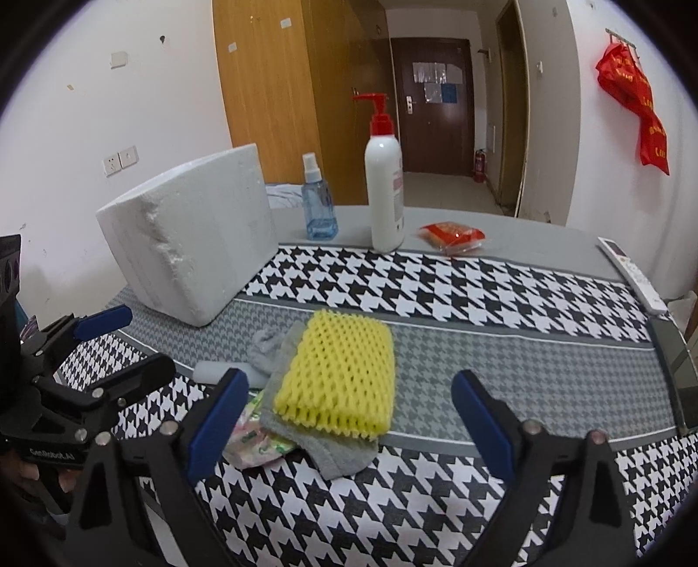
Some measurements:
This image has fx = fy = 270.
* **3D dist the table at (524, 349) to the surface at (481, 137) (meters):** 3.7
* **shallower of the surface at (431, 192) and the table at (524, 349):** table at (524, 349)
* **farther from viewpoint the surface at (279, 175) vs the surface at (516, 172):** surface at (516, 172)
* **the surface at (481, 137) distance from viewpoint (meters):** 2.8
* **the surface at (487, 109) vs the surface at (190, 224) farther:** surface at (487, 109)
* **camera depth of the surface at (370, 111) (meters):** 1.9
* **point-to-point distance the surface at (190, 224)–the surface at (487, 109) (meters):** 3.7
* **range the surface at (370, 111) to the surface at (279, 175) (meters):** 1.2
